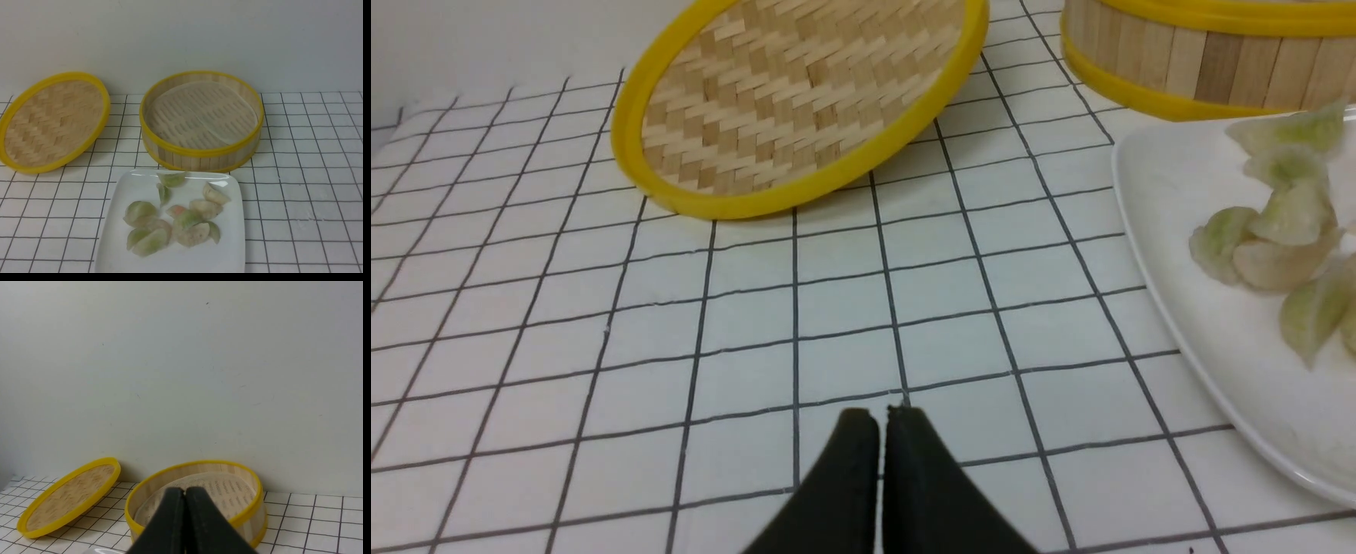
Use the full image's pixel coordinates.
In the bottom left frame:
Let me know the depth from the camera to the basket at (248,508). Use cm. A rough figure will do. 54 centimeters.
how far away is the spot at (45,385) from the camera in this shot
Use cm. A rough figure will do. 86 centimeters.
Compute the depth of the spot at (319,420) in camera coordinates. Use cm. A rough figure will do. 60 centimeters.
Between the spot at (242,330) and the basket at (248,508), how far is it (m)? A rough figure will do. 0.30 meters.
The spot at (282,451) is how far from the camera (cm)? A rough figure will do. 66 centimeters.
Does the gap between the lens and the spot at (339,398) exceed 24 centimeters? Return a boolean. True
